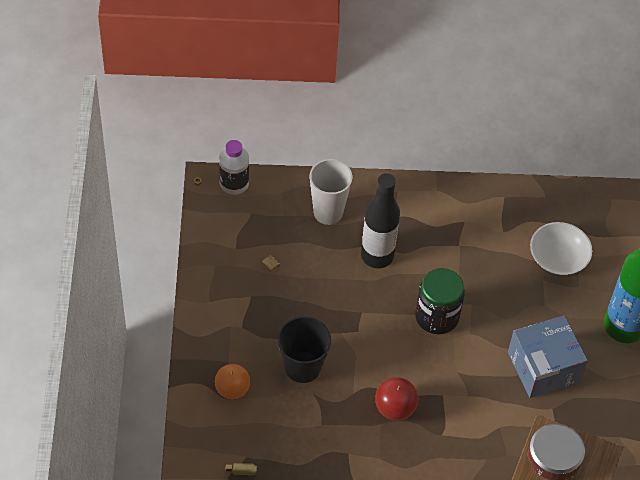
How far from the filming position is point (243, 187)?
9.995 ft

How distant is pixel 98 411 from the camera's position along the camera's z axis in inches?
123.68

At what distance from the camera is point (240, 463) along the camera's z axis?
8.996ft

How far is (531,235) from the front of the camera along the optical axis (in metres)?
3.030

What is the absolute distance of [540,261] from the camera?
9.800 feet

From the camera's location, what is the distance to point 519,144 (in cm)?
398.1

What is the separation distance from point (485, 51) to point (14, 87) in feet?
3.804

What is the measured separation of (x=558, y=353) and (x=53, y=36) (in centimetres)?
181.6

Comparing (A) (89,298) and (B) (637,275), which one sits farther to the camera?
(A) (89,298)

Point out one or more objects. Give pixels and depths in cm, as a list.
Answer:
- cup (303, 348): 287.0 cm
- bottle (381, 225): 286.3 cm

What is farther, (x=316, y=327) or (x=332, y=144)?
(x=332, y=144)

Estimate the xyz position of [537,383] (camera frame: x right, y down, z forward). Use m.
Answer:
(0.367, 0.242, 2.808)

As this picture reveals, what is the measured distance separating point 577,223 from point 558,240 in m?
0.057

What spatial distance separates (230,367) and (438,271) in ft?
1.288

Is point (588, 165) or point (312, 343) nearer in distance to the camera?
point (312, 343)

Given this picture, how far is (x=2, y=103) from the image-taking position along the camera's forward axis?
399.0 centimetres

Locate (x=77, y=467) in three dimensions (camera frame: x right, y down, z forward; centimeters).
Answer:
(-41.5, 38.9, 284.3)

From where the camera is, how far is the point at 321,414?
281.5 cm
